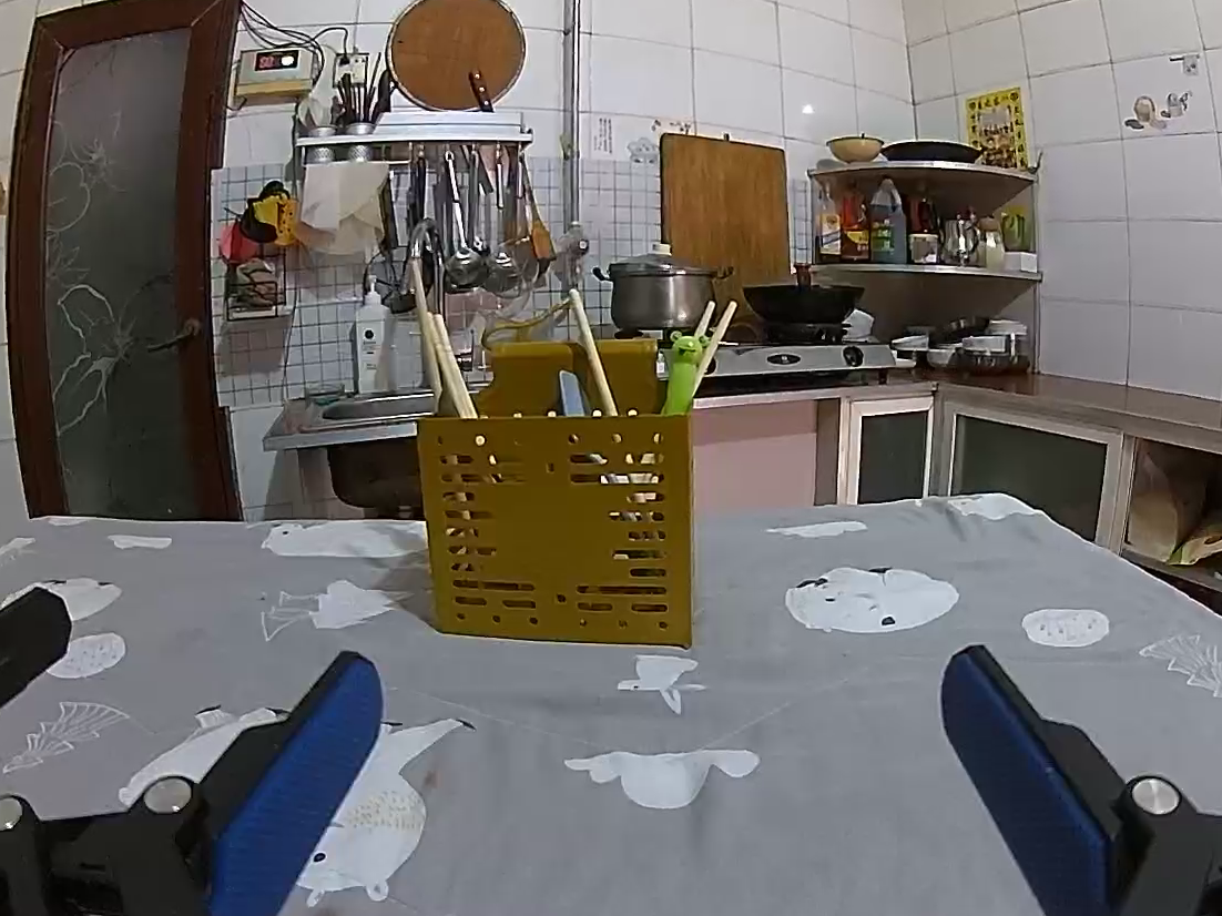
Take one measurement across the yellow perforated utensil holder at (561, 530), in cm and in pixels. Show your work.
Physical span ~ 15.1 cm
Edge pixels: (425, 517), (693, 529)
Span in pixels = sqrt((693 - 425)**2 + (529 - 517)**2) = 268 px
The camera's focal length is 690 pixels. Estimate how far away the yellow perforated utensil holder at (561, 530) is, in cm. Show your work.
Distance = focal length * physical span / span in pixels = 690 * 15.1 / 268 = 38.9 cm
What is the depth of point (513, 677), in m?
0.335
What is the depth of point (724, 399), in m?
1.356
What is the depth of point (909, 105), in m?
2.201
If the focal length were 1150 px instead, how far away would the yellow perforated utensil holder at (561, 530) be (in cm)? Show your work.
Distance = focal length * physical span / span in pixels = 1150 * 15.1 / 268 = 64.8 cm
